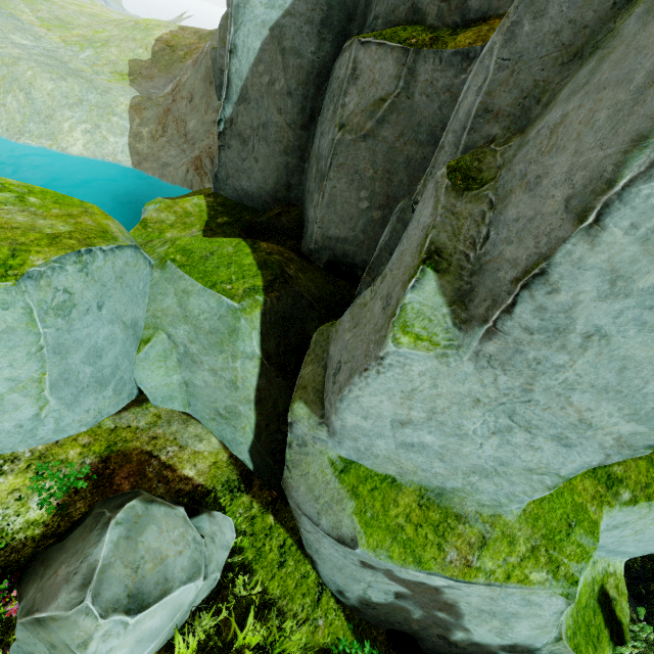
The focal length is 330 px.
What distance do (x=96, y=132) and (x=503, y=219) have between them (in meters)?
32.2

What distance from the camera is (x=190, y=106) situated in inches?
1004

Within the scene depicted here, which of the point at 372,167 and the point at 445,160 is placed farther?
the point at 372,167

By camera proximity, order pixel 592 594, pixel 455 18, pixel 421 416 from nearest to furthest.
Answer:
pixel 421 416 < pixel 592 594 < pixel 455 18

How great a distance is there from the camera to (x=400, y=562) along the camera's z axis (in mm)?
2928

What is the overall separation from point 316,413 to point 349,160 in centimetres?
401

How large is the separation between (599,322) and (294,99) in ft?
21.1

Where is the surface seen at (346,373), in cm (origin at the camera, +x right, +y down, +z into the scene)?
(18, 42, 298)

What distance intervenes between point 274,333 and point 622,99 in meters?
3.94

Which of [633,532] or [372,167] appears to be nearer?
[633,532]

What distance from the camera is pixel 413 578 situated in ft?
9.96

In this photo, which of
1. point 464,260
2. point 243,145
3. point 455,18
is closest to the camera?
point 464,260

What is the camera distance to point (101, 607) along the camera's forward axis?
85.3 inches

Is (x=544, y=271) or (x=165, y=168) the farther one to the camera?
(x=165, y=168)

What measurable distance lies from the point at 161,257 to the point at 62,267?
4.67ft

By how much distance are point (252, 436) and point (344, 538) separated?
1.92 m

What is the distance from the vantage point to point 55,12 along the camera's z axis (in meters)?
32.0

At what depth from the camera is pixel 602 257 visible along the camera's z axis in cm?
169

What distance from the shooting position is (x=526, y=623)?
10.1ft

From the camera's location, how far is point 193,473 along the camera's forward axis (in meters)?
4.16

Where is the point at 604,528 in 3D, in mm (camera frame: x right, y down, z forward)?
(2776, 2019, 3271)

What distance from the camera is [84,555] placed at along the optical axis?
2.36 meters

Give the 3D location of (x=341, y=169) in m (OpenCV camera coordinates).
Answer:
(0.24, -2.58, 5.35)
